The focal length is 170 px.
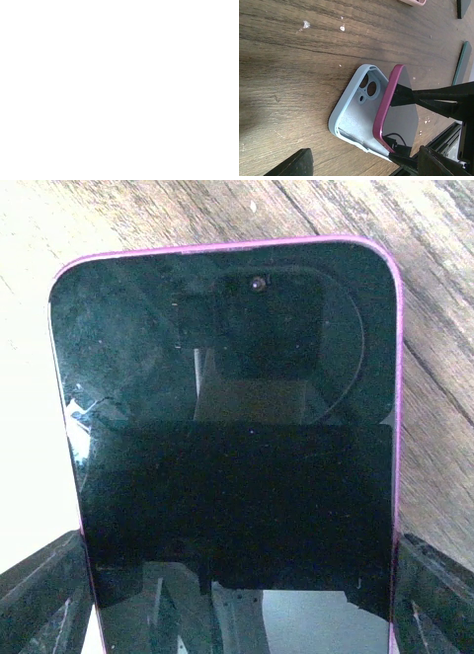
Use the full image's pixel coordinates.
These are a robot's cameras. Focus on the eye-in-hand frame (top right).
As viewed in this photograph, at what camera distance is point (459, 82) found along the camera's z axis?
463 millimetres

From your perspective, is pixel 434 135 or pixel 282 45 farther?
pixel 434 135

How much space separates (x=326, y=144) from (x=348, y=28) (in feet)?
0.340

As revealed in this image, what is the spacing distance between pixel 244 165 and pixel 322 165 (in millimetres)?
66

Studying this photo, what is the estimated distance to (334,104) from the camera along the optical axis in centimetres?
15.1

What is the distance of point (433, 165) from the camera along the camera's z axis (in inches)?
2.98

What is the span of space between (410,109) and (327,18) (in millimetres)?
144

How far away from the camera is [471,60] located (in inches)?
22.29

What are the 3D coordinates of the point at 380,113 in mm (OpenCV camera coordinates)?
(20, 21, 138)

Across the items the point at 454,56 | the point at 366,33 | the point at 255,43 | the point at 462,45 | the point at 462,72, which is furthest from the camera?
the point at 462,72

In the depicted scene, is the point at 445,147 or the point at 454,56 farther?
the point at 445,147

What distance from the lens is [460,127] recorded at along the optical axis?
627 mm

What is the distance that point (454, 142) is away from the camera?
0.598 metres

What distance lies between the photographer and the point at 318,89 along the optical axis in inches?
5.34

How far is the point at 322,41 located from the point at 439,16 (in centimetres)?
24.7

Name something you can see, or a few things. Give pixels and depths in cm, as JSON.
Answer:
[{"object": "case", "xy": [358, 114], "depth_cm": 17.4}]

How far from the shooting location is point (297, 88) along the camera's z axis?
0.403 ft

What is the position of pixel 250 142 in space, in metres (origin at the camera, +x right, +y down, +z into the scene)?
(-0.066, 0.034, 0.106)
